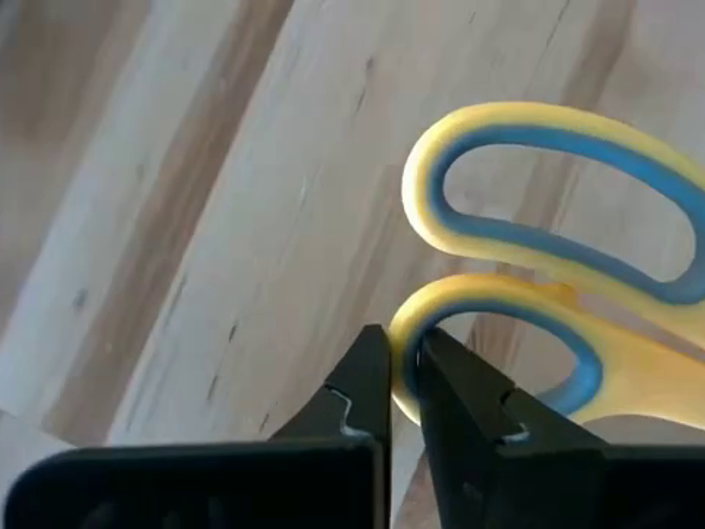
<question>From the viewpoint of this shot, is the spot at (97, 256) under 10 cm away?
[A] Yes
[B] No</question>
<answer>B</answer>
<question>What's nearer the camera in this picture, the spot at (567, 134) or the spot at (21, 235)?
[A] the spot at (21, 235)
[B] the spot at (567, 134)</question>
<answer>B</answer>
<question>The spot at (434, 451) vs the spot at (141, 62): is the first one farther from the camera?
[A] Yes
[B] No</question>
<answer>B</answer>
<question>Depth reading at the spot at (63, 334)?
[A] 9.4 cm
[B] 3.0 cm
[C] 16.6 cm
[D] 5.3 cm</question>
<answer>C</answer>
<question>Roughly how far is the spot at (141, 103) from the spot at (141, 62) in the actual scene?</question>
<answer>1.4 cm</answer>
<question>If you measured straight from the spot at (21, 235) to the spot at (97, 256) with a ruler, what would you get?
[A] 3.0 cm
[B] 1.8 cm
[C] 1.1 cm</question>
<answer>A</answer>
